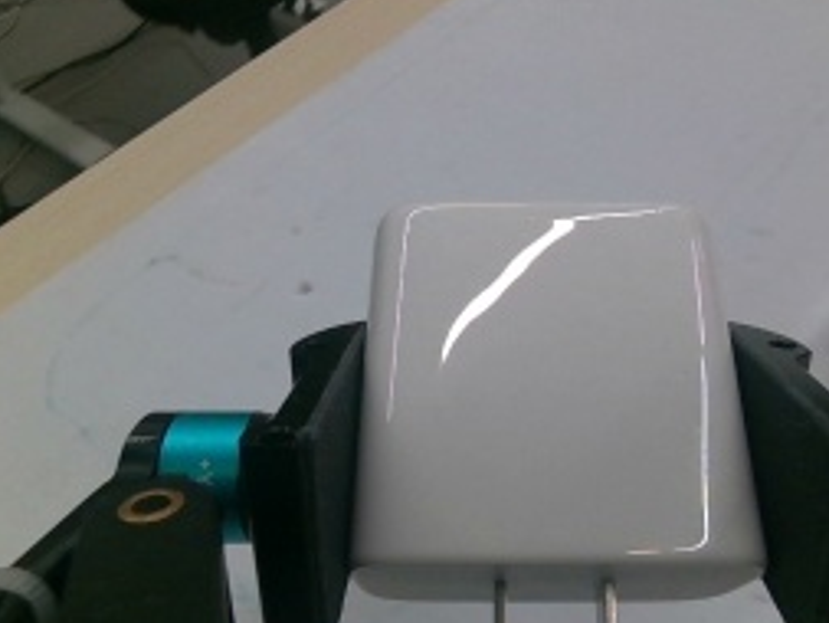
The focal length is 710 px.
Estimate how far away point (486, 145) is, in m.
0.31
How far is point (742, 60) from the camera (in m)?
0.33
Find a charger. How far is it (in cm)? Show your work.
Position in the image: (558, 477)
Endpoints: (358, 465), (748, 465)
Size in the image = 748 - 358 = 390 px
True size: about 4.9 cm
Distance from the camera = focal length * true size / size in the image = 710 * 4.9 / 390 = 8.9 cm
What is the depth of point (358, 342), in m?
0.10
